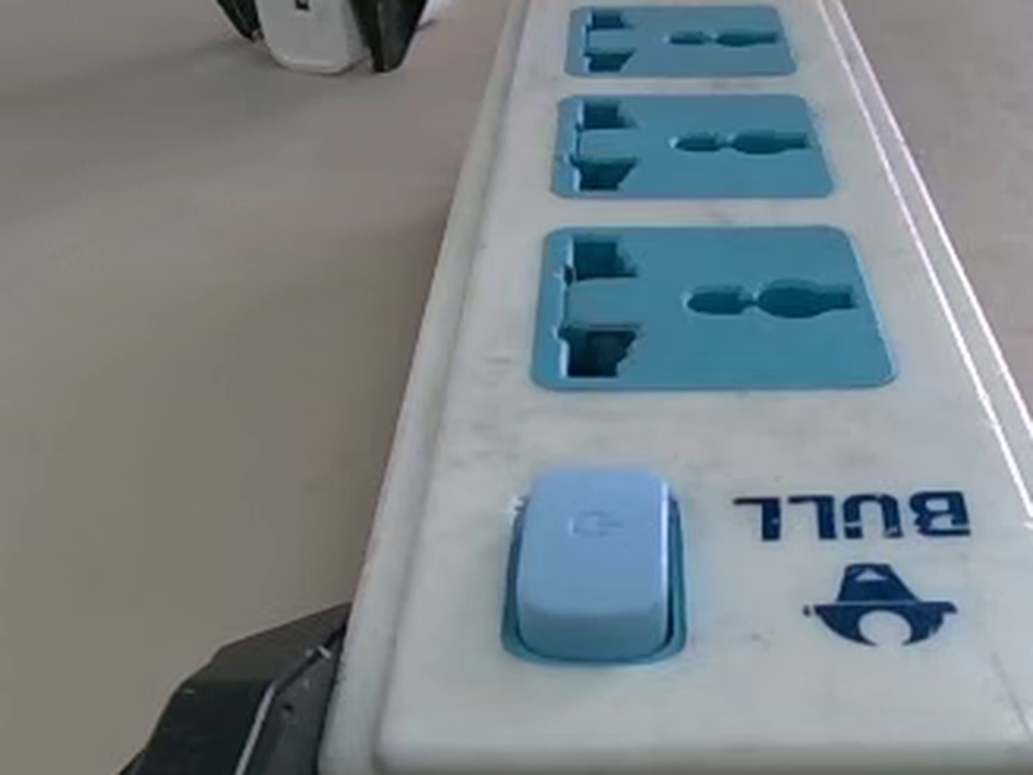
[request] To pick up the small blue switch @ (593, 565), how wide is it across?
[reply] About 1.1 centimetres.
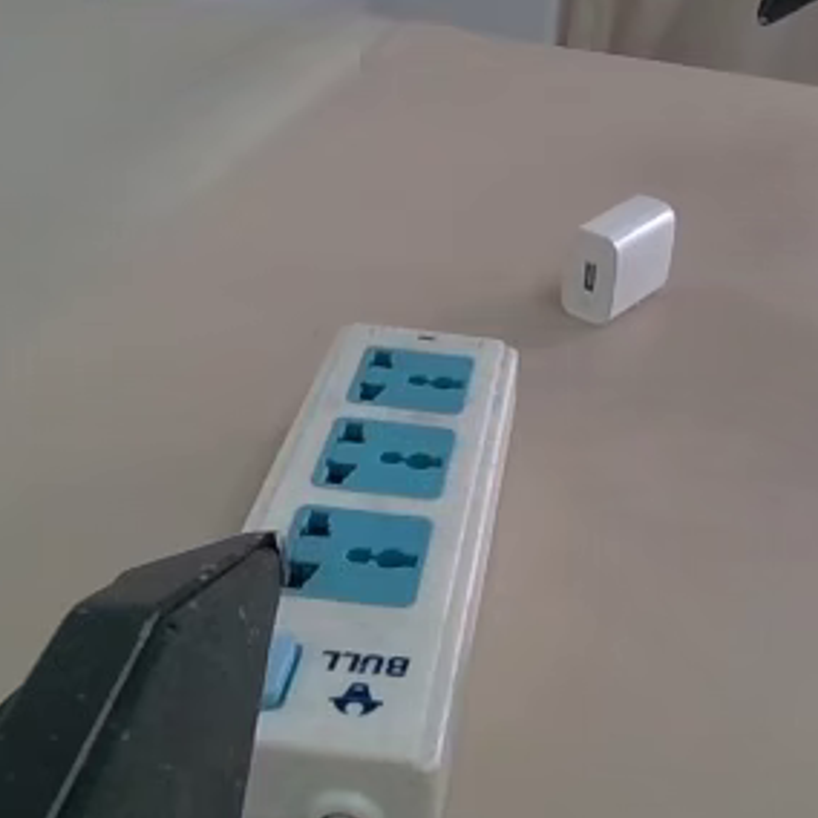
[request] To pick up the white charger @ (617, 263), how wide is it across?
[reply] About 5.2 centimetres.
